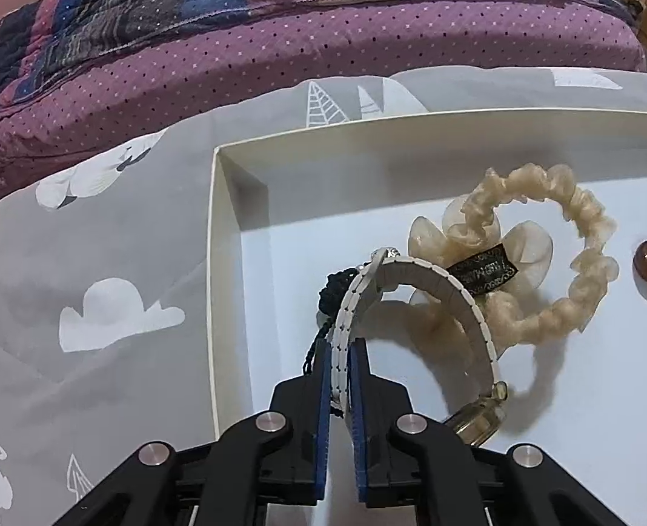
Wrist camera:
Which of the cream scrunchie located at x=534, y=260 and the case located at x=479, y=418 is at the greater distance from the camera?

The cream scrunchie

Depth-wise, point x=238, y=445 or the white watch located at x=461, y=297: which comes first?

Point x=238, y=445

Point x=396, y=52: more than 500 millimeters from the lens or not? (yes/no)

Yes

